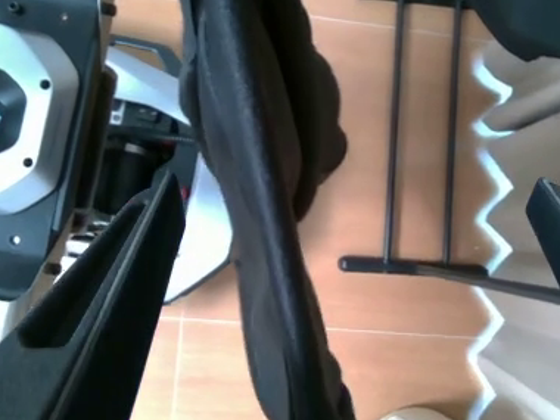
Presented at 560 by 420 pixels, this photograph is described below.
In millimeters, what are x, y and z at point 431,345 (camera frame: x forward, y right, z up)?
(1207, 398, -356)

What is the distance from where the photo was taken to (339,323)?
3.976 feet

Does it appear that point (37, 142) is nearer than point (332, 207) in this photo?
Yes

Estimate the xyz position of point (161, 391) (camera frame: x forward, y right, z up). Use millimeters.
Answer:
(1220, -297, -461)

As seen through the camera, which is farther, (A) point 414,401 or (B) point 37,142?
(A) point 414,401

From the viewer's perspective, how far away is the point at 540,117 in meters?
1.10

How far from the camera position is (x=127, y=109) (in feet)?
3.19

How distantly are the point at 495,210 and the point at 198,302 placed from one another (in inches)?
31.94

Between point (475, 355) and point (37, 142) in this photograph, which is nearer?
point (37, 142)

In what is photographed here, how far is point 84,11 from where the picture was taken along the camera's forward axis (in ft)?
1.29

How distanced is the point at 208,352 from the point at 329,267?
0.38 metres

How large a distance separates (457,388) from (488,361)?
0.353 feet

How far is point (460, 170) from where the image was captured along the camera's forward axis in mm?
1220

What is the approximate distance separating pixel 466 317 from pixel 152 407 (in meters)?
0.84

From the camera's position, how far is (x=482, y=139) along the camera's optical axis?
122.2cm

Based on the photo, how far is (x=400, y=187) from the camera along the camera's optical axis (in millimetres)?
1222

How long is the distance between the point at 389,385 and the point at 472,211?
1.659 feet

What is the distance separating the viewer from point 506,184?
1.22 meters

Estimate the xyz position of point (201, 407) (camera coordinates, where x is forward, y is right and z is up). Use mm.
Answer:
(1219, -198, -505)

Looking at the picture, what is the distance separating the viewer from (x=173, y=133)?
3.201ft

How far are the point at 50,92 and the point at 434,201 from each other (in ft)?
3.37
